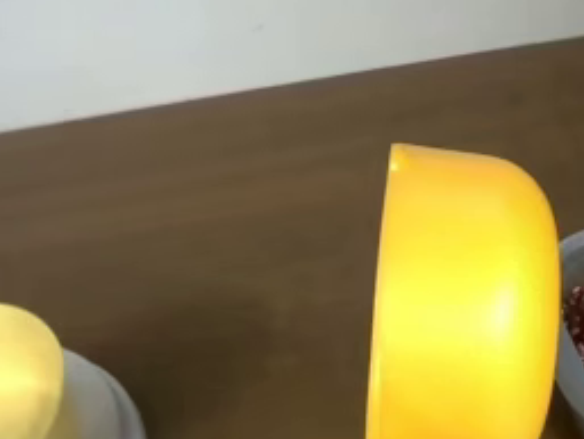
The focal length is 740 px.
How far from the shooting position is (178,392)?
414 mm

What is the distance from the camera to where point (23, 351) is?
36.6 cm

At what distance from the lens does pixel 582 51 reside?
0.595 m

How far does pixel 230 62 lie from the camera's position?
24.09 inches

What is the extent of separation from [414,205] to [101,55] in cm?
54.4

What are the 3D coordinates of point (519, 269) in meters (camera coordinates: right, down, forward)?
(0.029, 0.006, 0.092)

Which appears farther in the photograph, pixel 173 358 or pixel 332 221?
pixel 332 221

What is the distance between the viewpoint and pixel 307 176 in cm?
53.4

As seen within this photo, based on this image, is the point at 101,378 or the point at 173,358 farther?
the point at 173,358

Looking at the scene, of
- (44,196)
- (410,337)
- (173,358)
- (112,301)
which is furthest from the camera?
(44,196)

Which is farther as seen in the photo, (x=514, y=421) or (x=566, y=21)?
(x=566, y=21)

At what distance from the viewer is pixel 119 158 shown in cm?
58.9

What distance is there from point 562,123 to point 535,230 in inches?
18.52

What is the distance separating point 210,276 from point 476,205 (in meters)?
0.390

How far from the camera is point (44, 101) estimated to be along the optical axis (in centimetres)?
62.5

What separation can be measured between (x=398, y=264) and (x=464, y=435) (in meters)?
0.024

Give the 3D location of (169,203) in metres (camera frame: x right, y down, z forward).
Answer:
(-0.085, -0.010, 0.539)

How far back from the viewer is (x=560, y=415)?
0.358 metres

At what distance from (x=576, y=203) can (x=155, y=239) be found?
0.922 feet

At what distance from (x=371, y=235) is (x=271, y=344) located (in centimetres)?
10.2

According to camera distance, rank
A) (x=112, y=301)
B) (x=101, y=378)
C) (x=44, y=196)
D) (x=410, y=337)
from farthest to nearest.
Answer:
1. (x=44, y=196)
2. (x=112, y=301)
3. (x=101, y=378)
4. (x=410, y=337)

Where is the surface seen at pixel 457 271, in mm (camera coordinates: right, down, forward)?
(21, 7, 92)

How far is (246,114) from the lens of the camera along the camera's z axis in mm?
606
